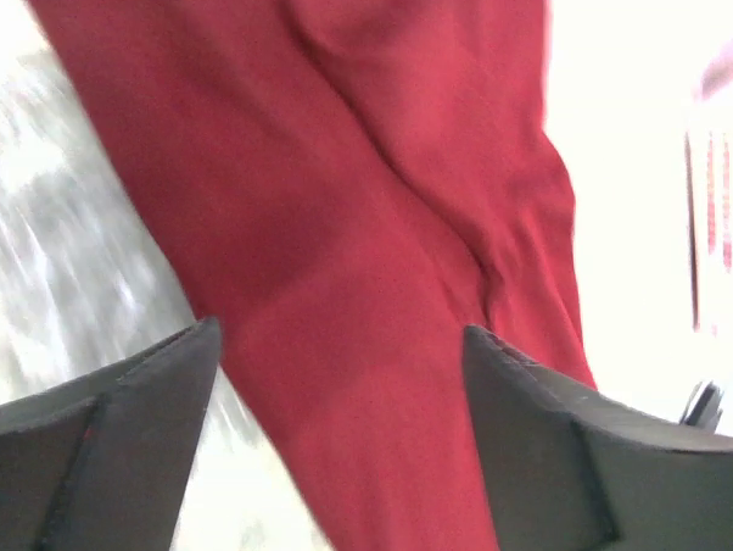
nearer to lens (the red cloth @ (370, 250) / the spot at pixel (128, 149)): the spot at pixel (128, 149)
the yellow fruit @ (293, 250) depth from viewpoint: not found
